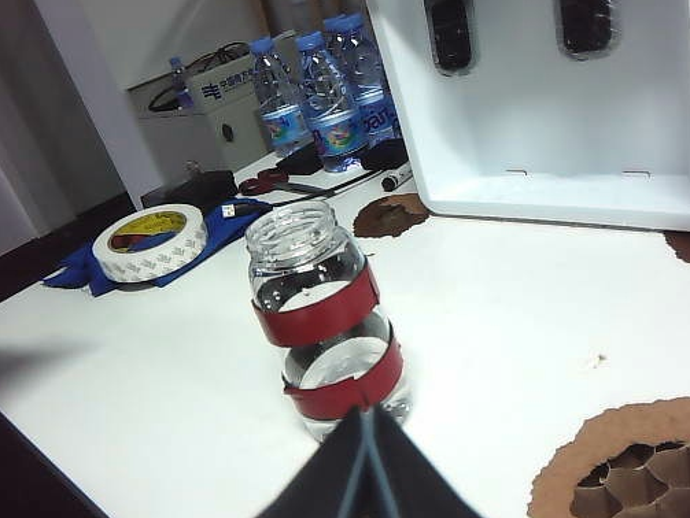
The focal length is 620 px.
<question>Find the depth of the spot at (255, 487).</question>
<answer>Somewhere near 33.8 cm.</answer>
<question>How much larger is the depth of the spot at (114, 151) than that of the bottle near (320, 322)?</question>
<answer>Just about 252.5 cm.</answer>
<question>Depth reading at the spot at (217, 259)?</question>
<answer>Its depth is about 63.7 cm.</answer>
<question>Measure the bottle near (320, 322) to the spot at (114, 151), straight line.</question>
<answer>277.0 cm or so.</answer>
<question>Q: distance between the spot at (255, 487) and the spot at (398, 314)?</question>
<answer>About 15.8 cm apart.</answer>
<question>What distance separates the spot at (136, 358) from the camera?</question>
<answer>The depth is 51.5 cm.</answer>
